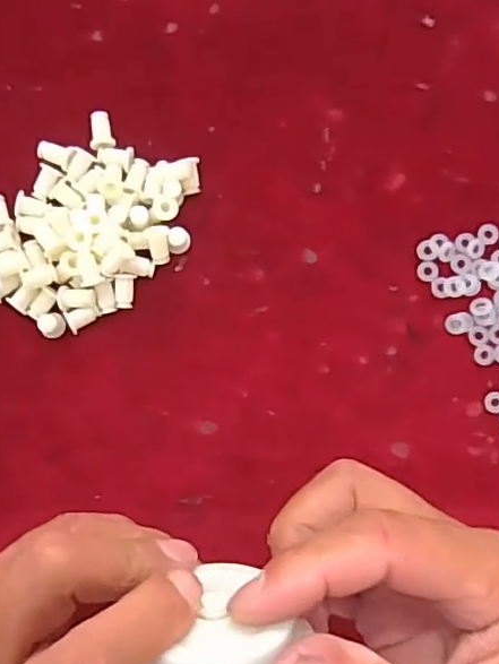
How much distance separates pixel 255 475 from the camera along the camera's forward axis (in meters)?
0.289

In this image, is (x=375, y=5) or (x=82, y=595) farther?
(x=375, y=5)

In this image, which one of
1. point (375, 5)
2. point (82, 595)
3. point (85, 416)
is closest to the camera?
point (82, 595)

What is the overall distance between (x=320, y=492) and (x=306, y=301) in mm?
106

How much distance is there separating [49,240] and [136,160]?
0.056 meters

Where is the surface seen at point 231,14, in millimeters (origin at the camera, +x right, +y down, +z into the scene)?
(-10, -150, 299)

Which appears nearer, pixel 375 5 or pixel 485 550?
pixel 485 550

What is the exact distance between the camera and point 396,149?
0.305m

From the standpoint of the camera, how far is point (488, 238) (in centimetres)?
30.6

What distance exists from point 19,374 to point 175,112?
142mm

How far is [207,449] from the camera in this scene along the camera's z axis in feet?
0.939

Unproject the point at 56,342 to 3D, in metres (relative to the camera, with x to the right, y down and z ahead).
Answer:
(-0.089, 0.005, 0.279)

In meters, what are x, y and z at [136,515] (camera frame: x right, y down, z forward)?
(-0.051, 0.083, 0.278)

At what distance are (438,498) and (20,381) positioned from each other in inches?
7.71

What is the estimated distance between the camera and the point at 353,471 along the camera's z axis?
22.0 centimetres

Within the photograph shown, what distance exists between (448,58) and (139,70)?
145 mm

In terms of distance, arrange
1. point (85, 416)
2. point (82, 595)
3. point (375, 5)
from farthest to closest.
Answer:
1. point (375, 5)
2. point (85, 416)
3. point (82, 595)

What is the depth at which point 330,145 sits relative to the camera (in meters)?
0.300

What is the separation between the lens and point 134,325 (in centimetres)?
28.4

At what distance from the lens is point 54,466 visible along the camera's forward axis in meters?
0.275

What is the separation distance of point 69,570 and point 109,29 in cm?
24.2

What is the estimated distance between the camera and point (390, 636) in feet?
0.771

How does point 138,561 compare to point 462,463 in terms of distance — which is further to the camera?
point 462,463
